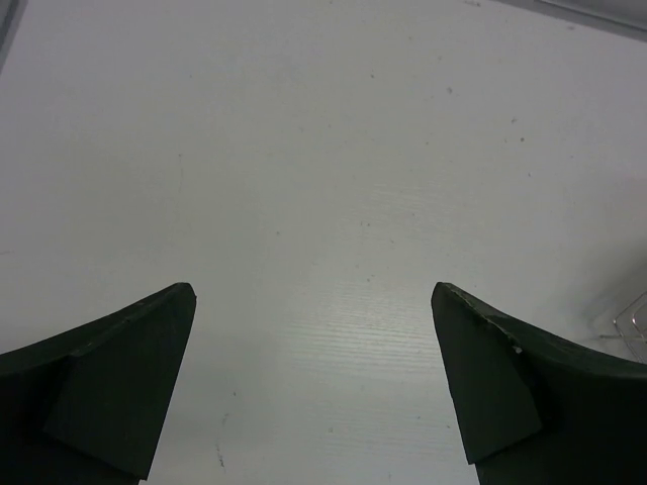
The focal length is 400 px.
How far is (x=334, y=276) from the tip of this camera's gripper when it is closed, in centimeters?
23.8

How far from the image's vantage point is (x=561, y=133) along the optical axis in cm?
49.1

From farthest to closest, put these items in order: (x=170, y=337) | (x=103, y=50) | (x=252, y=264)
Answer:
1. (x=103, y=50)
2. (x=252, y=264)
3. (x=170, y=337)

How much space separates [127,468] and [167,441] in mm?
258

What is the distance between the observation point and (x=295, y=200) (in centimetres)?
39.9

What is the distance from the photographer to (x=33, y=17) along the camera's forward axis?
15.53 inches

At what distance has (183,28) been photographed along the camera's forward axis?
423mm

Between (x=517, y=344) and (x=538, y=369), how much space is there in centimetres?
1.0

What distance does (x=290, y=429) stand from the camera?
345mm

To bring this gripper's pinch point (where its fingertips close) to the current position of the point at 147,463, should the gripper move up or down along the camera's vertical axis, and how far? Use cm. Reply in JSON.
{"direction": "down", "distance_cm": 4.5}

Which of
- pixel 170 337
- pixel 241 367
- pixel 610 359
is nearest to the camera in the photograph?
pixel 610 359

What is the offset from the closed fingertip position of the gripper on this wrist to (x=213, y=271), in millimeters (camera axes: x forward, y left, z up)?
(216, 98, -5)

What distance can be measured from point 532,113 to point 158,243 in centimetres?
46.1

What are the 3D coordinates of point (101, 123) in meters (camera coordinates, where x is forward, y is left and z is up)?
(0.379, 0.218, 0.121)

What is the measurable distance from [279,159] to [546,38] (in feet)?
1.356

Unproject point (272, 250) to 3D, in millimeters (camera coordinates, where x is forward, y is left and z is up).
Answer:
(381, 52, -2)

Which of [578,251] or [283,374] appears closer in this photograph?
[283,374]

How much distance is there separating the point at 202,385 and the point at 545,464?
31.2 centimetres

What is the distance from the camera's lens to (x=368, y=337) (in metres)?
0.378

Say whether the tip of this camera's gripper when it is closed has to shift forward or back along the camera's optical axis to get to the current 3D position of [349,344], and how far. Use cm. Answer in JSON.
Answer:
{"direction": "forward", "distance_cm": 22.4}

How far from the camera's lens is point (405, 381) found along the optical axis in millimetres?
375

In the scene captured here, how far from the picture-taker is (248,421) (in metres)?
0.340

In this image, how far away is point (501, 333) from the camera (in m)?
0.092

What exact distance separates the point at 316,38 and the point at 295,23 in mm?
30

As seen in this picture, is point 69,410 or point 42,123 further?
point 42,123

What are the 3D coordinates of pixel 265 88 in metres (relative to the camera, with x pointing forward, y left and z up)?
(0.424, 0.066, 0.172)

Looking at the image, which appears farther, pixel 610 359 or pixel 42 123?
pixel 42 123
